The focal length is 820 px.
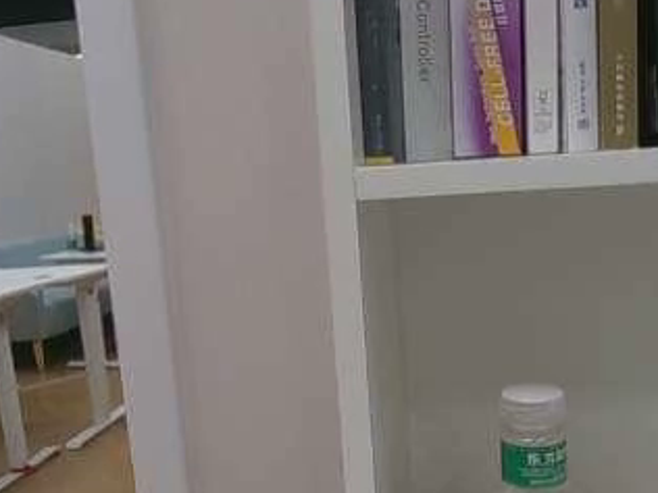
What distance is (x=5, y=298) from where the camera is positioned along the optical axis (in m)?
2.968

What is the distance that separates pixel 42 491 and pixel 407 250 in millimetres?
2520

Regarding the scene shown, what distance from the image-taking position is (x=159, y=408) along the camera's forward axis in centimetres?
75.9

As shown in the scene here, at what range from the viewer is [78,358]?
4768 mm

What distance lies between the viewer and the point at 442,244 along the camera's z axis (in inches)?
27.63

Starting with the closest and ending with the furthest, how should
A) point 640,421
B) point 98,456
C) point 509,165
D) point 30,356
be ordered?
point 509,165, point 640,421, point 98,456, point 30,356

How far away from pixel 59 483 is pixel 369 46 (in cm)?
276.5

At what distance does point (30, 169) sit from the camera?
5.220 m

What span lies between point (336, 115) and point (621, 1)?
16.8 cm

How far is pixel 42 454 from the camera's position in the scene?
3157 mm

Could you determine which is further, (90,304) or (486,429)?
(90,304)

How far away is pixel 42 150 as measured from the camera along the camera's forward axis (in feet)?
17.548

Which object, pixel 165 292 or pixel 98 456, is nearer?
pixel 165 292

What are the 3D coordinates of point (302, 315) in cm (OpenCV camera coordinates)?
(-2.3, 6.2, 74.3)

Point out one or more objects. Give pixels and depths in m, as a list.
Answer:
- green label (534, 460): 0.490 m

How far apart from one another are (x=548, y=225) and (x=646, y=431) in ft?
0.638

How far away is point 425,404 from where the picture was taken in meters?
0.718

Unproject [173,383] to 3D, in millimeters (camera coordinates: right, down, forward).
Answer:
(-140, 126, 756)
